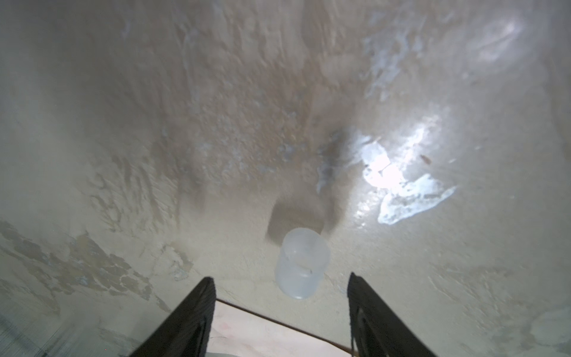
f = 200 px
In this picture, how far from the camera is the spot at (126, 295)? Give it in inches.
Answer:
8.3in.
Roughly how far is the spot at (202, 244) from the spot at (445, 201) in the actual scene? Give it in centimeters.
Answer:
14.2cm.
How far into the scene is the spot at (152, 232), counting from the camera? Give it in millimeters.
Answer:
142mm.
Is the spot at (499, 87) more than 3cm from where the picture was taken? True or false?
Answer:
True.
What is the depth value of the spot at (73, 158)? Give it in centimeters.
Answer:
11.7cm.
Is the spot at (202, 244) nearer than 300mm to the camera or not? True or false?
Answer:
True.
